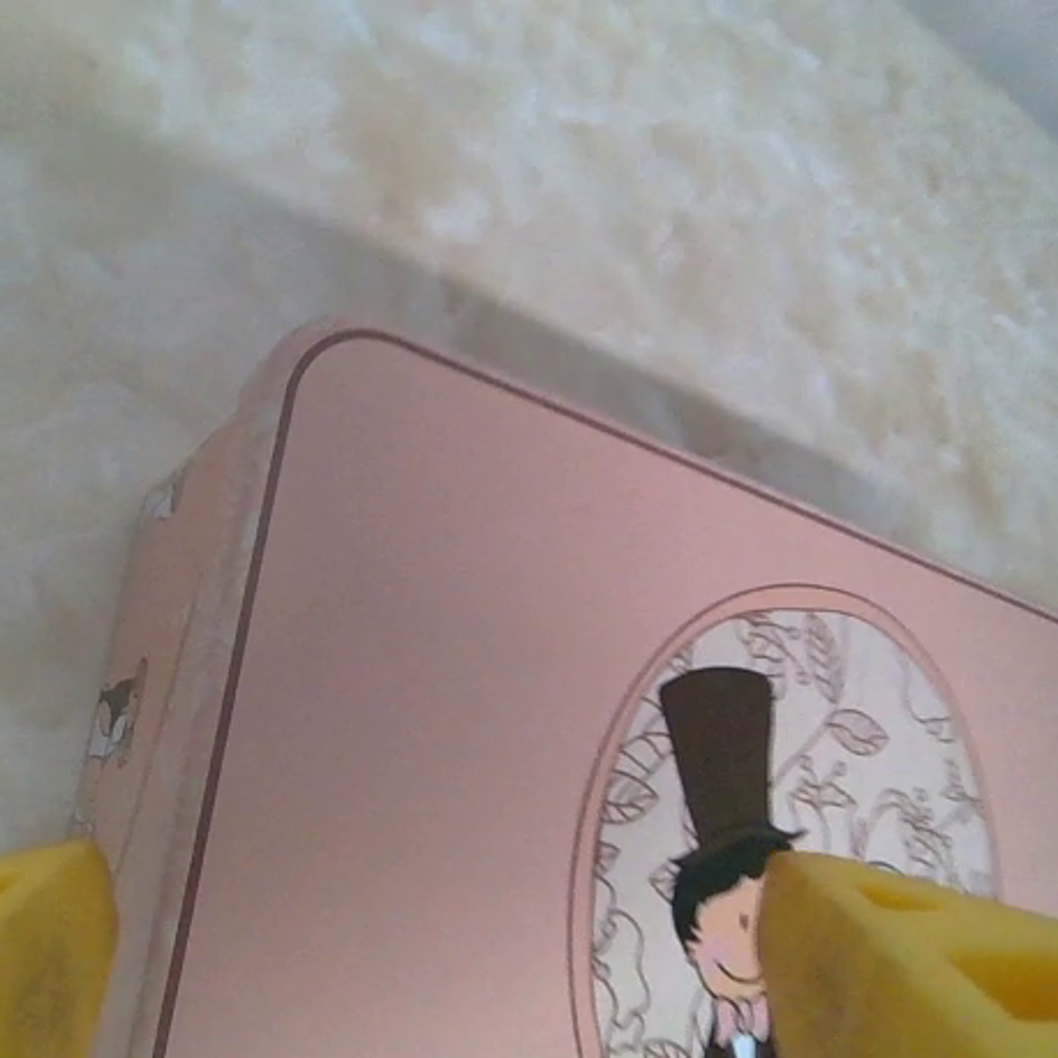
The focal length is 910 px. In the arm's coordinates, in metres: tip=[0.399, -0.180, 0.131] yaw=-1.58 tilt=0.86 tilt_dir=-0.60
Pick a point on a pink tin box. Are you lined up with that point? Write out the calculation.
Pink tin box: pixel (481, 691)
Spot straight below the gripper: (313, 868)
Offset right in the image ~ 0.025 m
Offset up in the image ~ 0.023 m
Image right, in the arm's axes = (cos(yaw), sin(yaw)) = (cos(-1.58), sin(-1.58)) = (-0.009, -1.000)
Image up, in the arm's axes = (-sin(yaw), cos(yaw)) = (1.000, -0.009)
Move = offset right * image right + offset up * image up = 0.025 * (-0.009, -1.000) + 0.023 * (1.000, -0.009) = (0.023, -0.025) m
New position = tip + move = (0.399, -0.180) + (0.023, -0.025) = (0.422, -0.205) m
Length of the move = sqrt(0.023**2 + (-0.025)**2) = 0.034 m
Lined up (within 0.02 m)? 0.034 >= 0.02, so no
